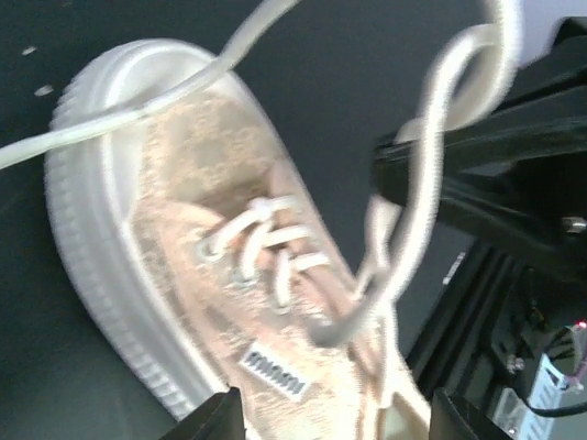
Operator: Sweeping your gaze from the left side of the picture, which of the small white tag at (258, 360) or the sole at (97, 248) would you notice earlier?
Robot: the sole
Operator: Sliding the sole straight sideways out of the frame, which way is the shorter trip, right or left?
Robot: left
Operator: Pulling the shoe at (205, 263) to centre it in the picture: is the leading edge its right or left side?
Robot: right
